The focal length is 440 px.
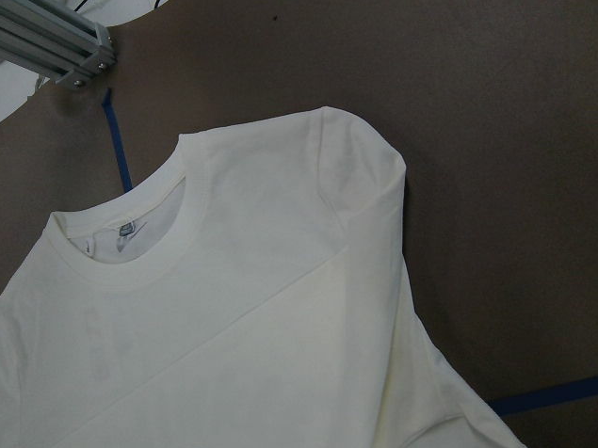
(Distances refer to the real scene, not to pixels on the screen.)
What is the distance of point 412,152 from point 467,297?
4.07 inches

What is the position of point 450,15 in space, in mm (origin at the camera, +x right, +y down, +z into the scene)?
(104, -143, 297)

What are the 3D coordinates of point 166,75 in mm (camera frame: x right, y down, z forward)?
(-120, -135, 395)

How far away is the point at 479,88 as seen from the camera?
11.26 inches

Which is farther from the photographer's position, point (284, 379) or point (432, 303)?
point (284, 379)

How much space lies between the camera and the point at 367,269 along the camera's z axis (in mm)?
302

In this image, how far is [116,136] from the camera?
414mm

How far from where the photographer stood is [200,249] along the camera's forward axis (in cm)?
36.5

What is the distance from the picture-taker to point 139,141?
1.318ft

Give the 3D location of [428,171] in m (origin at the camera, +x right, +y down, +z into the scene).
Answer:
(0.088, -0.036, 0.295)

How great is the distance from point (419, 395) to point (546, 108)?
0.653ft

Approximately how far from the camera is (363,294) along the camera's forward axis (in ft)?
0.992

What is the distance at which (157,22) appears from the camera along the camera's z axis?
0.404m

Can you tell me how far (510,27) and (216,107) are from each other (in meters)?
0.228

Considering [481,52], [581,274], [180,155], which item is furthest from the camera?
[180,155]

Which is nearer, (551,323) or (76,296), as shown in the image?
(551,323)

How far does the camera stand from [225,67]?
0.370 m

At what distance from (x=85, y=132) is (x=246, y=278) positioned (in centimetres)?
23.3

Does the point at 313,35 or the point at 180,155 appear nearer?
the point at 313,35

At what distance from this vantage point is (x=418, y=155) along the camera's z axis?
0.981 ft

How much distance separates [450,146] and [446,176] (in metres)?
0.020

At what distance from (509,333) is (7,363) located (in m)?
0.476

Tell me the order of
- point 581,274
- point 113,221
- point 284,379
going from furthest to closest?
1. point 113,221
2. point 284,379
3. point 581,274
